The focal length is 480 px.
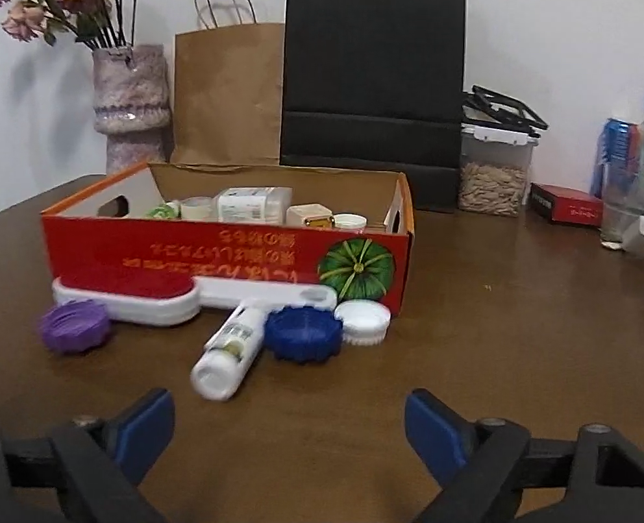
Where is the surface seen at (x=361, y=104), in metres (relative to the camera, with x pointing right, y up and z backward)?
(0.056, 0.218, -0.647)

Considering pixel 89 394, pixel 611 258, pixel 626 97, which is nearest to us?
pixel 89 394

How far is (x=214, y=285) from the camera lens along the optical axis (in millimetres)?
378

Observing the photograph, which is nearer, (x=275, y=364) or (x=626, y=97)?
(x=275, y=364)

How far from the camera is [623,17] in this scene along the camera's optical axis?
0.595 metres

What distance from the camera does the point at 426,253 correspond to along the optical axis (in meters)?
0.520

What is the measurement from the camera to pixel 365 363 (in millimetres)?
324

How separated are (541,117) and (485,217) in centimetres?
21.4

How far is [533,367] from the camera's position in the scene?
12.69 inches

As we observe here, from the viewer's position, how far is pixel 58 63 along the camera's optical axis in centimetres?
82.7

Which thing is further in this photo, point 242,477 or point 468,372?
point 468,372

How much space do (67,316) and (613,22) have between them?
2.743ft

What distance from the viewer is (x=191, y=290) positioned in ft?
1.181

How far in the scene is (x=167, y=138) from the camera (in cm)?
79.7

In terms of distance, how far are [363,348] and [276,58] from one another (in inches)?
20.32

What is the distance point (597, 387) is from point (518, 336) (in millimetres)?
82

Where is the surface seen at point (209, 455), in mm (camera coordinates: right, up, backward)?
(-59, -103, -238)

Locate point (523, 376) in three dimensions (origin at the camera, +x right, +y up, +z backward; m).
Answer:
(0.142, -0.079, -0.311)

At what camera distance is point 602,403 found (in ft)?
0.916

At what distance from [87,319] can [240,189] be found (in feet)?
0.943

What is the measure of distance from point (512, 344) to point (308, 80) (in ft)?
1.540

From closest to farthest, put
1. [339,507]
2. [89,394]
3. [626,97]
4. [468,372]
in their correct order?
[339,507] → [89,394] → [468,372] → [626,97]

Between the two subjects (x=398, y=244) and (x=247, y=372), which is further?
(x=398, y=244)
